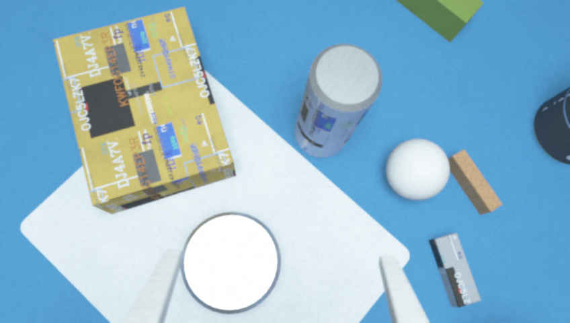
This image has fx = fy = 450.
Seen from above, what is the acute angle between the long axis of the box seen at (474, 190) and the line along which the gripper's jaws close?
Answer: 58°.
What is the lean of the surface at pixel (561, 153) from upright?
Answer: 0°.
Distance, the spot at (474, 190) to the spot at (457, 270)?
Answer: 7.7 cm.
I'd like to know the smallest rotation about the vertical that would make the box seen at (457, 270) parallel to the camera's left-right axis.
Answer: 75°.
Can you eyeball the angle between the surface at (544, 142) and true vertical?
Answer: 0°.
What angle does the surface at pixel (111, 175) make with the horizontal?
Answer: 0°.
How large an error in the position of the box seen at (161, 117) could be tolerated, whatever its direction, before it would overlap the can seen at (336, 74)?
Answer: 6.6 cm.
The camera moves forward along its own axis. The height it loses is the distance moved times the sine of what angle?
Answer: 75°.
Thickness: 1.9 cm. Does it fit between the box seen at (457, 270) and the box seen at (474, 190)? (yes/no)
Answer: Yes.
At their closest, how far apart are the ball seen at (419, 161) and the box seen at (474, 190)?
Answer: 1.3 cm.
